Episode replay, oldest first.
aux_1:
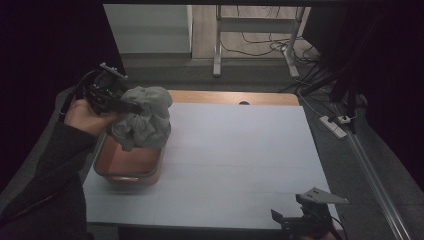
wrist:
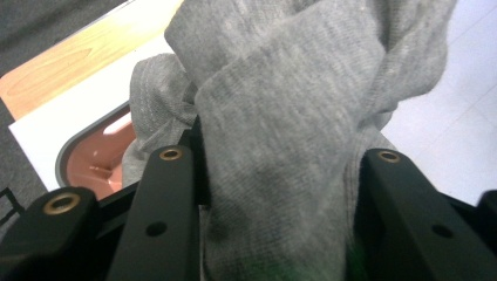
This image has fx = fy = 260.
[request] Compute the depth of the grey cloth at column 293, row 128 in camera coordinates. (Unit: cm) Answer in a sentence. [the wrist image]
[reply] The picture puts the grey cloth at column 293, row 128 at a depth of 7.0 centimeters.
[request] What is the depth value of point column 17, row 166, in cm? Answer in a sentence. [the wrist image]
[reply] The picture puts point column 17, row 166 at a depth of 110.2 centimeters.
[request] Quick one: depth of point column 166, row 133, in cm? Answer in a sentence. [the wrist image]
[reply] In camera coordinates, point column 166, row 133 has a depth of 12.2 centimeters.
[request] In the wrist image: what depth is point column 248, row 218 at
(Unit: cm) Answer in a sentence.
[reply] Looking through the camera, point column 248, row 218 is about 7.4 centimeters away.
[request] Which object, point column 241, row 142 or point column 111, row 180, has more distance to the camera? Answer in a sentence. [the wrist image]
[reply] When point column 241, row 142 and point column 111, row 180 are compared by camera distance, the farther is point column 111, row 180.
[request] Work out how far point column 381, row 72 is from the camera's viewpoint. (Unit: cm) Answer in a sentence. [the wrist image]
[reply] Measured from the camera, point column 381, row 72 is 7.7 centimeters away.
